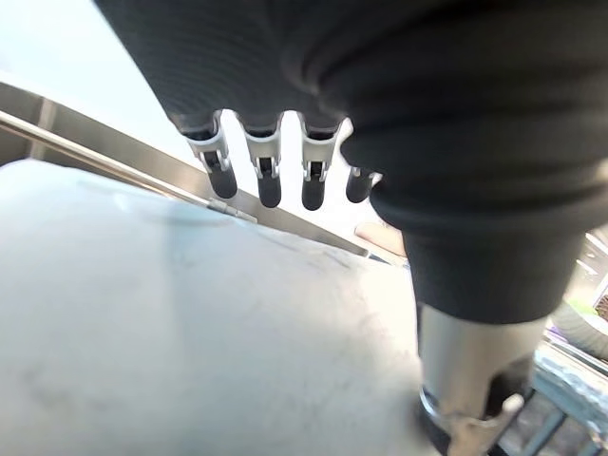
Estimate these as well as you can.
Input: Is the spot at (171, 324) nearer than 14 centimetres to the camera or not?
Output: Yes
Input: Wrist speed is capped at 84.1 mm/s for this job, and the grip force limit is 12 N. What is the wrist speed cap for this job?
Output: 84.1 mm/s
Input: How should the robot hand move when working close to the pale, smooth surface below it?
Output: slowly, without scraping it
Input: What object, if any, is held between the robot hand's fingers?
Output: nothing
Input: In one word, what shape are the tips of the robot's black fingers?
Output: rounded
